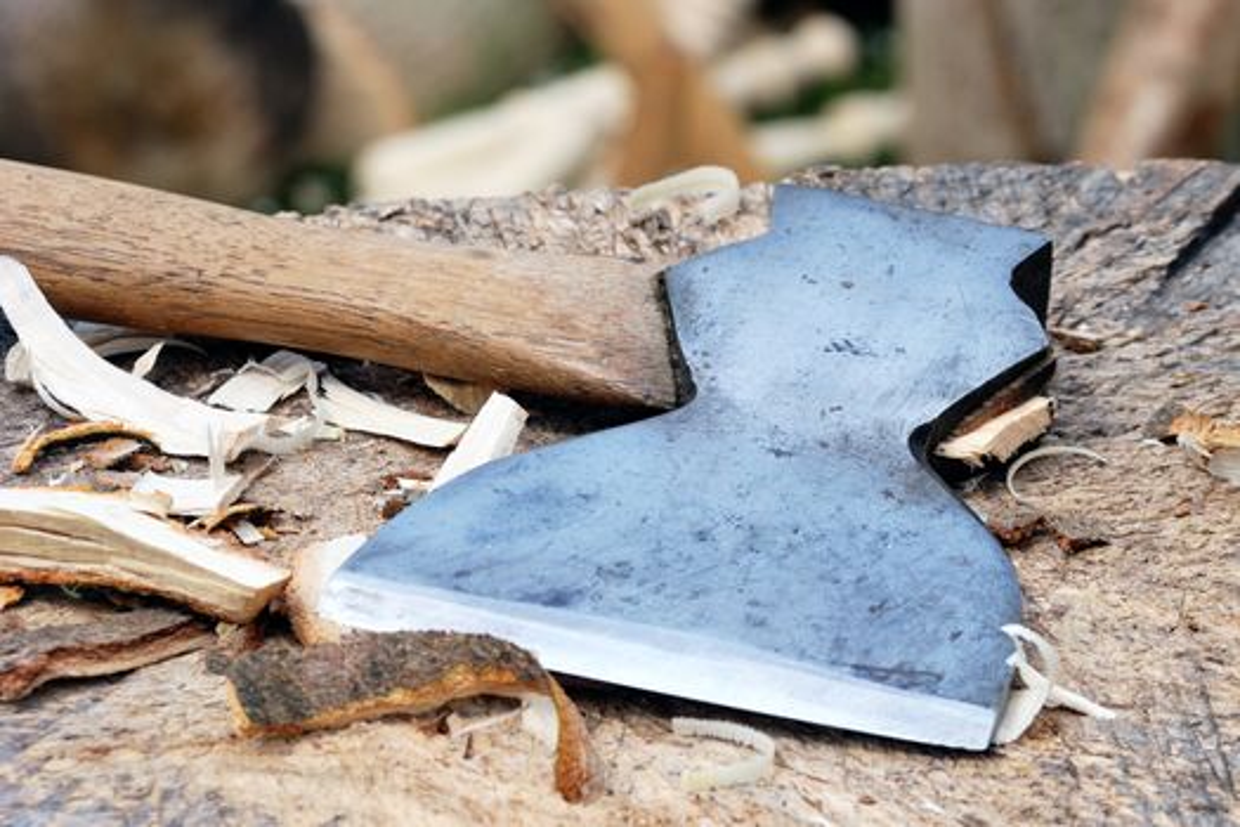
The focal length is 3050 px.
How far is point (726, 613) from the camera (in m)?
0.71
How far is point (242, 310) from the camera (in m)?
0.84
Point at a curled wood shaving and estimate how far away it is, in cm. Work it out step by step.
Location: (383, 417)
Edges: (317, 398), (459, 438)
Apparent span = √((459 − 317)² + (438 − 398)²) = 148 px
True span ≈ 4.1 cm
Distance = focal length × true span / apparent span = 3050 × 4.1 / 148 = 84.5 cm
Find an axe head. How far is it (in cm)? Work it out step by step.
Location: (761, 495)
Edges: (343, 622), (1045, 339)
Apparent span = √((1045 − 343)² + (622 − 339)²) = 757 px
True span ≈ 18.3 cm
Distance = focal length × true span / apparent span = 3050 × 18.3 / 757 = 73.7 cm
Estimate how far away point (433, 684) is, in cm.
68.5
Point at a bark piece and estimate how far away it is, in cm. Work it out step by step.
Location: (397, 688)
Edges: (227, 669), (577, 712)
Apparent span = √((577 − 227)² + (712 − 669)²) = 353 px
True span ≈ 7.9 cm
Distance = focal length × true span / apparent span = 3050 × 7.9 / 353 = 68.3 cm
